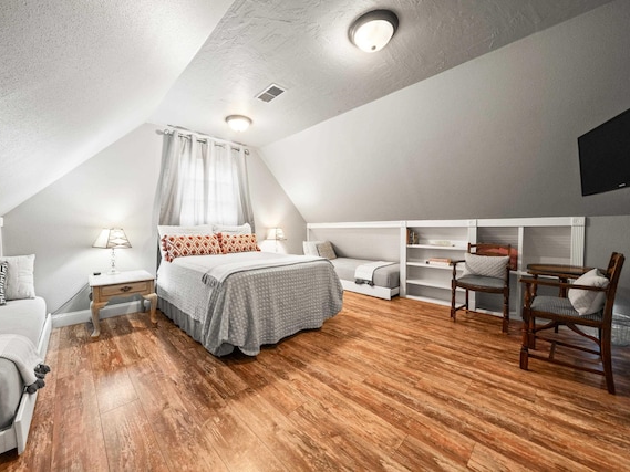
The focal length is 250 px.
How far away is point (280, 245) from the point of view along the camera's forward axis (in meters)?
4.80

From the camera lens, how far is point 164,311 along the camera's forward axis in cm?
304

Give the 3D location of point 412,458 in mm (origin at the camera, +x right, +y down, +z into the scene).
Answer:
(452, 1049, 1206)

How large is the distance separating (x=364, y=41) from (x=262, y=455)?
251cm

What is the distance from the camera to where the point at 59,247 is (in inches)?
104

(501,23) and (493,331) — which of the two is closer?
(501,23)

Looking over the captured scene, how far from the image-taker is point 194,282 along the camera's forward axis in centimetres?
239

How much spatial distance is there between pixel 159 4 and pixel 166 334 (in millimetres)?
2642

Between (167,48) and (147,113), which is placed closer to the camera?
(167,48)

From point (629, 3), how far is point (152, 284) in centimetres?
427

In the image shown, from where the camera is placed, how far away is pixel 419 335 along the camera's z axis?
8.48 ft

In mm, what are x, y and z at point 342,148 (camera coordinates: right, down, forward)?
(362, -1207, 3479)

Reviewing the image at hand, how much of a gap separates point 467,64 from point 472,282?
215cm

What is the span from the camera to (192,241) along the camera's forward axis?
318 cm

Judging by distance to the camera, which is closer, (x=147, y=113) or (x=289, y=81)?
(x=289, y=81)

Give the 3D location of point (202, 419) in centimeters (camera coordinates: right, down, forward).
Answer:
(-65, 104, 139)

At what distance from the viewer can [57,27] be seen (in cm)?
80

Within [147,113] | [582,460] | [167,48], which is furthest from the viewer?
[147,113]

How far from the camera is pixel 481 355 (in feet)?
7.25

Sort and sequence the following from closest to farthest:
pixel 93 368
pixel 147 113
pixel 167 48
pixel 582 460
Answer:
pixel 582 460 → pixel 167 48 → pixel 93 368 → pixel 147 113

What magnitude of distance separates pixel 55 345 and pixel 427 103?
4.24 metres

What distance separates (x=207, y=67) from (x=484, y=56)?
2.26m

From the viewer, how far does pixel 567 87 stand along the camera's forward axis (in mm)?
2058
